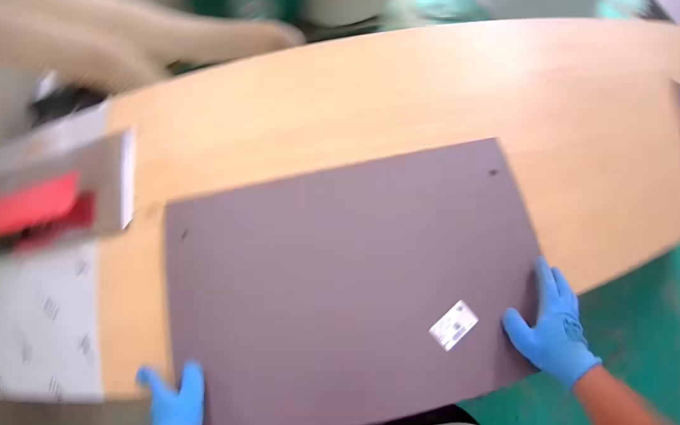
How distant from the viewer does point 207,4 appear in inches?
56.78

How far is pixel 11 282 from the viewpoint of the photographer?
527mm

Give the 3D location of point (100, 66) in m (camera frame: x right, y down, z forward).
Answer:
(-0.567, -0.348, 0.748)

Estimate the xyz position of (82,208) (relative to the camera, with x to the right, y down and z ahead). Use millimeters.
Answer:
(-460, -3, 584)

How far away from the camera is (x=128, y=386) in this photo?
18.84 inches

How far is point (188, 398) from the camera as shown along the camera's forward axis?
423 mm

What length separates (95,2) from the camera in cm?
64.3

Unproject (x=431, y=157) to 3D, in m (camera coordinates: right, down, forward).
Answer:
(0.147, -0.087, 0.602)

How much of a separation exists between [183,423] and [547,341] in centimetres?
45.8

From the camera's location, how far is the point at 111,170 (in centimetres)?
61.9

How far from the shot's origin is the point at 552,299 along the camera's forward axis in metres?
0.46

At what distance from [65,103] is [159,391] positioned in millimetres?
780

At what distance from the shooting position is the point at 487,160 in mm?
593

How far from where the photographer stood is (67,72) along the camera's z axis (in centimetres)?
70.5

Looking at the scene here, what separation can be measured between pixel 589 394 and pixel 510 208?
1.017 feet

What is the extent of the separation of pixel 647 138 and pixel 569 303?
1.449ft
